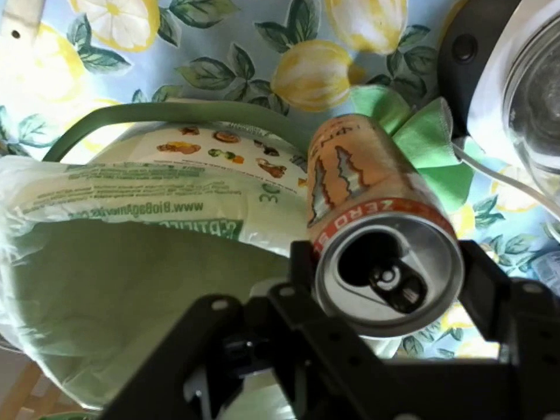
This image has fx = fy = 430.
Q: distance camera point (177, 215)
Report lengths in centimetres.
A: 25.8
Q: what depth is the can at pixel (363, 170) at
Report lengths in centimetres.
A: 17.6
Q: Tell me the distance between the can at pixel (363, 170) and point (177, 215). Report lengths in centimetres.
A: 12.7
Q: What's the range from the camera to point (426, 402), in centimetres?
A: 7.4
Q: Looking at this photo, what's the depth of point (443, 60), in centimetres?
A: 36.9
